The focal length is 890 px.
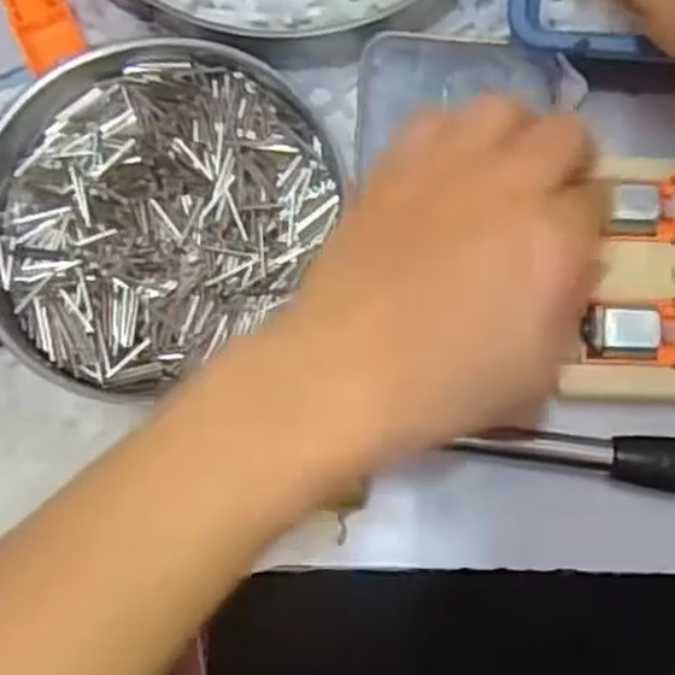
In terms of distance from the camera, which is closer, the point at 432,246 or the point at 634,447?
the point at 432,246

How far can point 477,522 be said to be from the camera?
322mm

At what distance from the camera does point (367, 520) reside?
32.7cm

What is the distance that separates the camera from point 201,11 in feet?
1.180

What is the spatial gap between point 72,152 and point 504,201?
0.634 feet

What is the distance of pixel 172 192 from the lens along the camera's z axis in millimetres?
348

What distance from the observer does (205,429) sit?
0.233 metres

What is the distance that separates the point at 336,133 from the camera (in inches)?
13.58

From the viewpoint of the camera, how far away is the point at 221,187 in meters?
0.344

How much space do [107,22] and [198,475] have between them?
0.224 m

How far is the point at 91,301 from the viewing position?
34.6 centimetres

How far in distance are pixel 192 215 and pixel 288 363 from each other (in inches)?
5.12

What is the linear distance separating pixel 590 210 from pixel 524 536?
0.123m

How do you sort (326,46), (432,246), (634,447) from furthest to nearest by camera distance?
(326,46), (634,447), (432,246)

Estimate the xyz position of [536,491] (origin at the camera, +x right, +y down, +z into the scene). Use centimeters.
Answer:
(7.4, 5.7, 31.9)

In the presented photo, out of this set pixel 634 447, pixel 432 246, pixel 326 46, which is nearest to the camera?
pixel 432 246

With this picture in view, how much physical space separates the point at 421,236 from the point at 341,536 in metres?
0.136

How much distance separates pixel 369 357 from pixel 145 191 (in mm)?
156

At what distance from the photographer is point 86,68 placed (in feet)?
1.134

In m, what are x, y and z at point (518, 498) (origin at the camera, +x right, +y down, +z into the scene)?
(0.068, 0.059, 0.320)

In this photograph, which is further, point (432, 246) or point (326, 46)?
point (326, 46)

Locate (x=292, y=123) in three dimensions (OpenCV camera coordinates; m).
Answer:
(-0.015, -0.081, 0.345)
